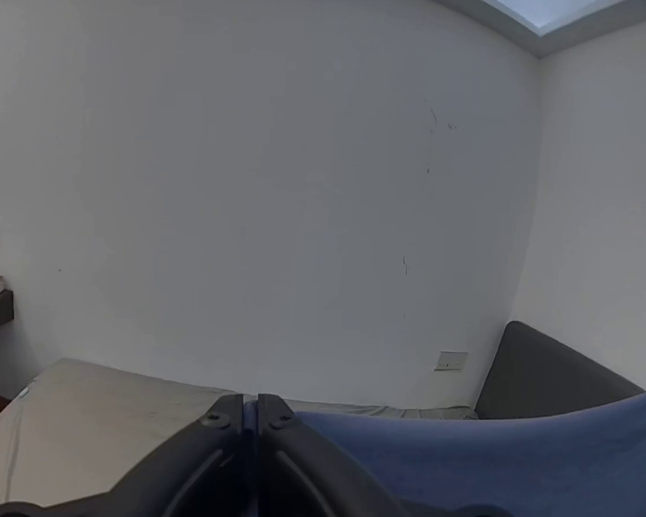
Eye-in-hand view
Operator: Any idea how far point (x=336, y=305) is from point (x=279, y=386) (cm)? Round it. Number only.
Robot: 41
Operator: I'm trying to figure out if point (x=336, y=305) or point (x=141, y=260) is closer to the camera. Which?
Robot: point (x=141, y=260)
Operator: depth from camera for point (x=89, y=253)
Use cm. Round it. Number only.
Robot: 101
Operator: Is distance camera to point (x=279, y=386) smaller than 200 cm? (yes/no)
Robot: yes
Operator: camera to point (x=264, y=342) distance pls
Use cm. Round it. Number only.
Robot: 122
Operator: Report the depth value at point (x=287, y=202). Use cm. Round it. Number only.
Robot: 115
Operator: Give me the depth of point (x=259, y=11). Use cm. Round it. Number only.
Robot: 101
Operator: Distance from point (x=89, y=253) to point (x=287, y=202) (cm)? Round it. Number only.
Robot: 78
